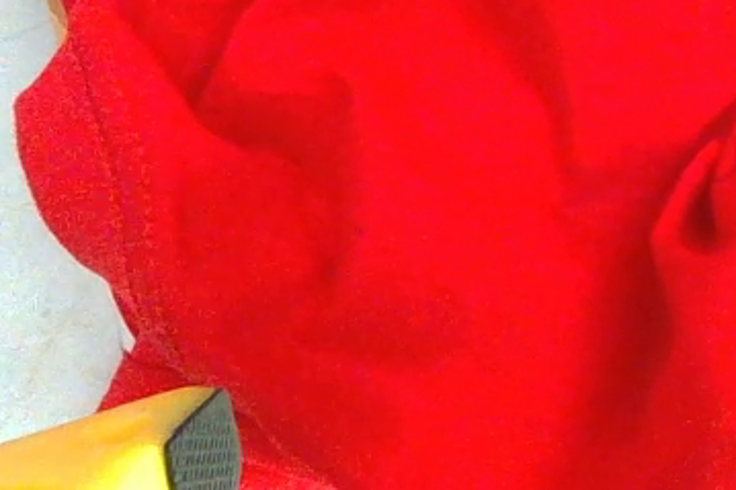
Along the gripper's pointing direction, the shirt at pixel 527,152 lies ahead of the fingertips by 2.9 inches.
